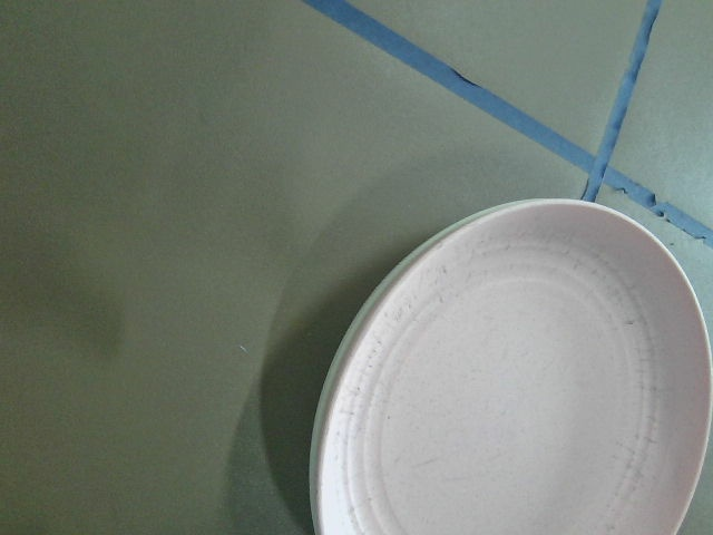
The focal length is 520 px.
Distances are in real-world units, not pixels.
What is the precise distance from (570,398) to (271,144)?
201mm

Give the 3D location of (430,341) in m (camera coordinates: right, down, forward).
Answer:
(0.034, 0.033, 0.238)

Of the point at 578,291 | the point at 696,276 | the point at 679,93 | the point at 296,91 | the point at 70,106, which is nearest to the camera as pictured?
the point at 70,106

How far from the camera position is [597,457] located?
286 millimetres

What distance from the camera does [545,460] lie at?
27.3 centimetres

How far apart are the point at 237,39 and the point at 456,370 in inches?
6.80

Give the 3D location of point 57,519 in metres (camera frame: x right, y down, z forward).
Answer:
(-0.116, 0.096, 0.199)

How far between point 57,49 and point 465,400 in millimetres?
222

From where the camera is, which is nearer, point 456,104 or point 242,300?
point 242,300

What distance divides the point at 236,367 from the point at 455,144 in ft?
0.470

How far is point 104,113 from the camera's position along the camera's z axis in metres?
0.191

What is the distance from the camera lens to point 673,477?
0.291 meters

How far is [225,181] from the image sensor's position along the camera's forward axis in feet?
0.687

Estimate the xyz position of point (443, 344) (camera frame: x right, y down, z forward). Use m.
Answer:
(0.040, 0.035, 0.241)

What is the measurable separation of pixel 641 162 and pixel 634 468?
0.569 ft

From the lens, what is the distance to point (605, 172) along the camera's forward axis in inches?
11.20

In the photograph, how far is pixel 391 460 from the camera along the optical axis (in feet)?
0.777

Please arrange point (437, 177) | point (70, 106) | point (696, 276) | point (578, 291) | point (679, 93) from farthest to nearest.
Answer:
point (696, 276), point (679, 93), point (578, 291), point (437, 177), point (70, 106)

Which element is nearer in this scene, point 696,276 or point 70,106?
point 70,106

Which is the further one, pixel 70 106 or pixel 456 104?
pixel 456 104

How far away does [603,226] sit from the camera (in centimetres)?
24.7

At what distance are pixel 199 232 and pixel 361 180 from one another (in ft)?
0.241

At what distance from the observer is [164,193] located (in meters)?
0.201
